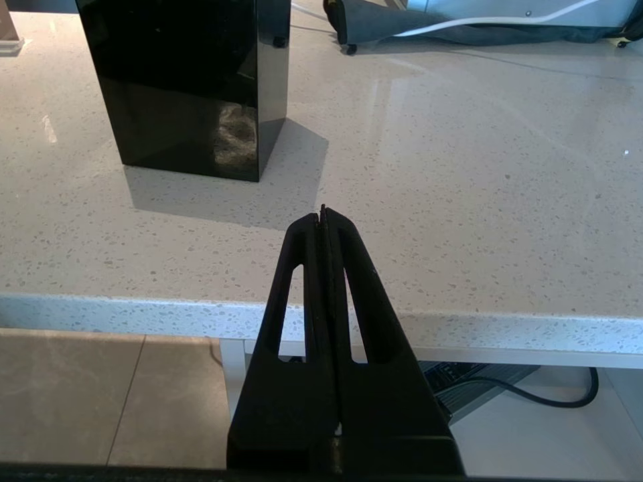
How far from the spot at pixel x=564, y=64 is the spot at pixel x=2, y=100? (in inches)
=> 28.5in
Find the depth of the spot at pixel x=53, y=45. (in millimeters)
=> 557mm
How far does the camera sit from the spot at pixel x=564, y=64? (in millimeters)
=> 638mm
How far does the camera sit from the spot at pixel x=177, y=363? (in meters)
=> 1.130m
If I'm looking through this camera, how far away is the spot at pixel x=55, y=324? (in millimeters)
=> 288mm
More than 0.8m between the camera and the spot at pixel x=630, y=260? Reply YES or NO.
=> NO
